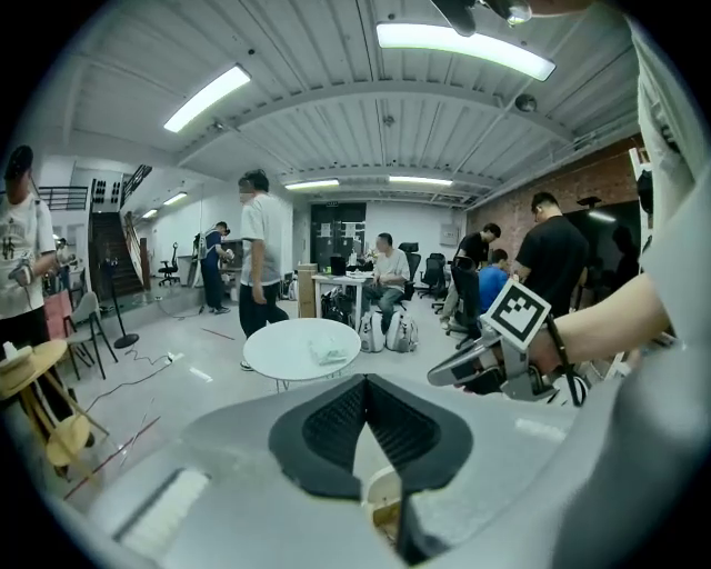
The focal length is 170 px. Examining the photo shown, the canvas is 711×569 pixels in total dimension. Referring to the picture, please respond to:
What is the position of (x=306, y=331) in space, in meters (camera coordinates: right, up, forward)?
(-0.256, -0.214, 0.769)

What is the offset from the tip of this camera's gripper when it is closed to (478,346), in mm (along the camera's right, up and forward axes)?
(164, -32, 95)

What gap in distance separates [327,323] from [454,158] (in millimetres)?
3286

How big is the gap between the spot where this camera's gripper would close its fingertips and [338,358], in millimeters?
486

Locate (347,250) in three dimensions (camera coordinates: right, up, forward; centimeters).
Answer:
(-33.8, 102.0, 457.3)

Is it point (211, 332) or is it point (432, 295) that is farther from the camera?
point (432, 295)

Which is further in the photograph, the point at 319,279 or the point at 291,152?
the point at 291,152

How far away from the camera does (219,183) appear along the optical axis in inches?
108.31

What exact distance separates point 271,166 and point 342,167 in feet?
4.779

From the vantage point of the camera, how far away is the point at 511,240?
2.256 m

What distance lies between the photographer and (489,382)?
184 millimetres

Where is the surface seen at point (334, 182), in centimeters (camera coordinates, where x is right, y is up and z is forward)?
(-46.0, 197.4, 284.3)

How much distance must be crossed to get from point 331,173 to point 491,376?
3847mm

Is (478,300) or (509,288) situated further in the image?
(478,300)

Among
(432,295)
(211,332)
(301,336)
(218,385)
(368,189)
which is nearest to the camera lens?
(301,336)

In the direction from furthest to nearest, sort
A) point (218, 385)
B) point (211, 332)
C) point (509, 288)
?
1. point (211, 332)
2. point (218, 385)
3. point (509, 288)

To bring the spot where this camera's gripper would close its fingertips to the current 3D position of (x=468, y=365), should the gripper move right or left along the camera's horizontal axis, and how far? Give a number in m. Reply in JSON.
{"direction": "right", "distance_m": 0.141}

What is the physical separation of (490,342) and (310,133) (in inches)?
119.72

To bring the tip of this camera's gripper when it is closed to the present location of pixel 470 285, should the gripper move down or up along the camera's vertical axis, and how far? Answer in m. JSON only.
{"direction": "up", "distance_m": 0.077}

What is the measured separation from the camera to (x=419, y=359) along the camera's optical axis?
5.266 feet

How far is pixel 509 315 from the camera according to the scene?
0.160 metres

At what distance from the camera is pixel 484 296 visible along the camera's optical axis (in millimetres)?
1588

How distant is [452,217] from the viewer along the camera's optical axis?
3.971m

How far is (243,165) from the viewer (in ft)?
8.108

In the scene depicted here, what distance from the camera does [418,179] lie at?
8.443 ft

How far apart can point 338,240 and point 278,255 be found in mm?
3533

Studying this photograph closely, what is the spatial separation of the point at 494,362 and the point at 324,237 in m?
4.791
